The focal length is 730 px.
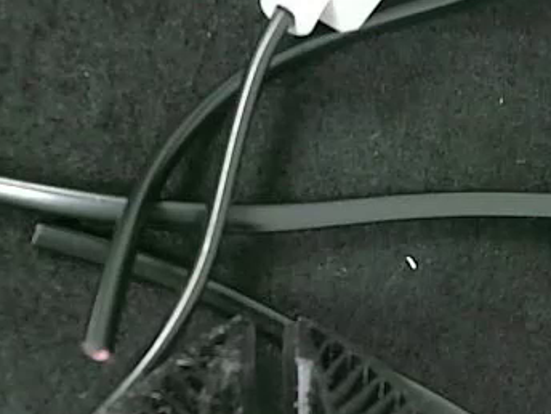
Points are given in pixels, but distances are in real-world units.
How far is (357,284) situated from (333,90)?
0.039 meters

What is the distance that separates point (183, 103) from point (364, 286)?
0.051 metres

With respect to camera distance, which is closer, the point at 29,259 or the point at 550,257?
the point at 29,259

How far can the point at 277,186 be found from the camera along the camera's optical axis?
143 millimetres

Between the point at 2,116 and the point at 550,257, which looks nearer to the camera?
the point at 2,116

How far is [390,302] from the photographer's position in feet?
0.485

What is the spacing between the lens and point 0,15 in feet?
0.438

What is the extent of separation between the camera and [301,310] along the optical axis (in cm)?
14.3

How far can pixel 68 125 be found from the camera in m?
0.135

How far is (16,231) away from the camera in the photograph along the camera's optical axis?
13.3cm

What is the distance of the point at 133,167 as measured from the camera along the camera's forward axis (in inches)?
5.41

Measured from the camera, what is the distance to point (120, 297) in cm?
12.6

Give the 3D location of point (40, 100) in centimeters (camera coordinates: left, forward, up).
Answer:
(4.2, 13.4, 1.9)

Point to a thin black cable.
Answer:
[143,265]

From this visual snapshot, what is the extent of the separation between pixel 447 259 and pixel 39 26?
90 mm

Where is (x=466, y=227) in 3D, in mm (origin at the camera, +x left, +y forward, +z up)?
(-40, 152, -4)
